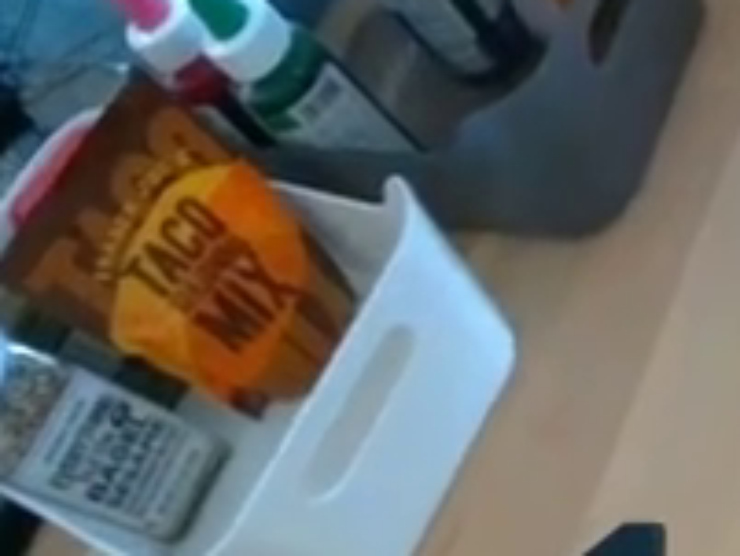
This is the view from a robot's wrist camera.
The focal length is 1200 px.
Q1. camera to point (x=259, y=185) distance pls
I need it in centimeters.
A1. 43.8 centimeters, roughly.

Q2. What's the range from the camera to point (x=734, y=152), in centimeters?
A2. Estimated at 41.8 centimeters.

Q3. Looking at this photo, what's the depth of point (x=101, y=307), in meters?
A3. 0.417 meters.

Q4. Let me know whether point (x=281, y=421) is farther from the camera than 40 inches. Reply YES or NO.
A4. NO

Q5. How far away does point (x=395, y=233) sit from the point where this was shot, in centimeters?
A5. Around 42.5 centimeters.

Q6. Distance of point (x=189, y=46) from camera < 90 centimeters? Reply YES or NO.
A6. YES

